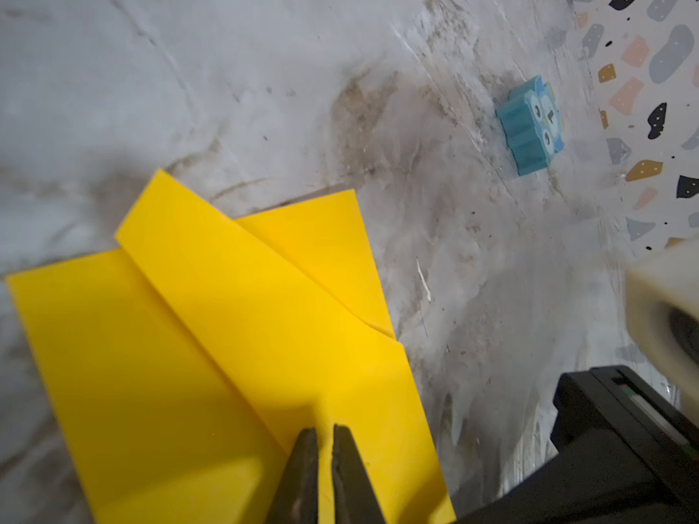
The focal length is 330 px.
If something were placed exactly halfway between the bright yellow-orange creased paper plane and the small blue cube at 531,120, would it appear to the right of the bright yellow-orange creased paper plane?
Yes
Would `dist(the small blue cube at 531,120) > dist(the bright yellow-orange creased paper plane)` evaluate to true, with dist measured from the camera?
Yes
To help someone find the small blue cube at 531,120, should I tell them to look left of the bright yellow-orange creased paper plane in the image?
No
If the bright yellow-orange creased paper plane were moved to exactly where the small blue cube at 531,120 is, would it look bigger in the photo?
No
